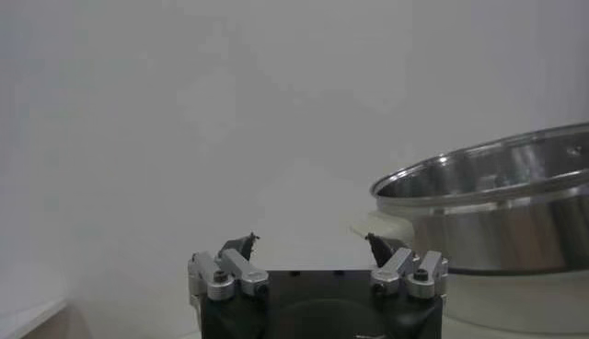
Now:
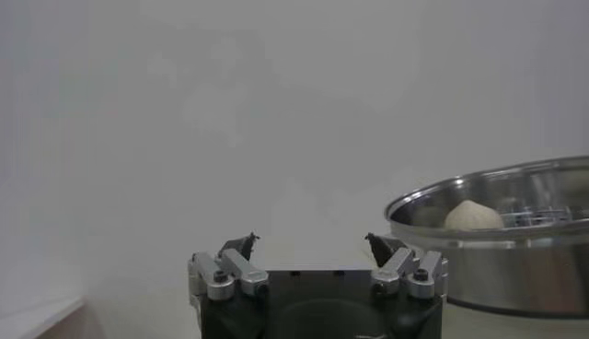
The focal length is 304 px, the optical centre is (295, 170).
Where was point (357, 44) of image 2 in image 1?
[338, 30]
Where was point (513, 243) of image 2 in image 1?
[494, 205]
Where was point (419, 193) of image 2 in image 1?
[404, 172]
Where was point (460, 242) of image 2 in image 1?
[445, 209]
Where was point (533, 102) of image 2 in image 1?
[511, 83]
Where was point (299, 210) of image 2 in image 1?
[286, 198]
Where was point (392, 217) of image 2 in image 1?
[378, 193]
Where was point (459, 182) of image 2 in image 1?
[443, 160]
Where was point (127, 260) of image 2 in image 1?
[112, 257]
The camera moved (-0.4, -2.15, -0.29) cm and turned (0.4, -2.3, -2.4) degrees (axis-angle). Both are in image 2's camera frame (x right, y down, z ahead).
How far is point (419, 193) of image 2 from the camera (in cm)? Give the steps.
Same point in image 1: (404, 172)
Lens distortion: small
Without the rotation = (404, 172) rotated by (-0.4, 2.3, 2.4) degrees = (418, 179)
Disparity in y = 179 - 193 = -14 px
Pixels from centre = 179 - 170 = 9 px
Depth = (focal length * move down - pixels from centre * move ahead) / disparity = (304 * (-2.15) - 9 * (-0.29)) / (-14) = (-653.6 - (-2.61)) / (-14) = -650.99 / (-14) = 46.5 cm
